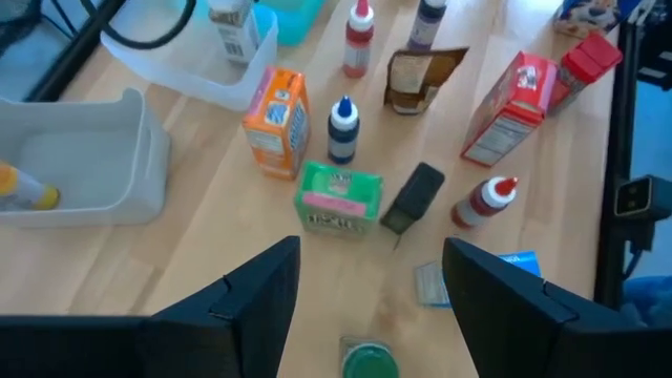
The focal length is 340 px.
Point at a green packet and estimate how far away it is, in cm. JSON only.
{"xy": [339, 193], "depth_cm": 28.6}
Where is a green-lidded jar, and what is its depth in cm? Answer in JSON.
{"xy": [370, 362], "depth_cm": 26.0}
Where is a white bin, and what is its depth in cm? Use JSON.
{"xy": [89, 146], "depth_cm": 42.3}
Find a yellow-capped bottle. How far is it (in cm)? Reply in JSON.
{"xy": [26, 193], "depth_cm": 35.8}
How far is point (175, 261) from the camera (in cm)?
38.5
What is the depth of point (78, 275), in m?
0.376
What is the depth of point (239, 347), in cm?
6.1
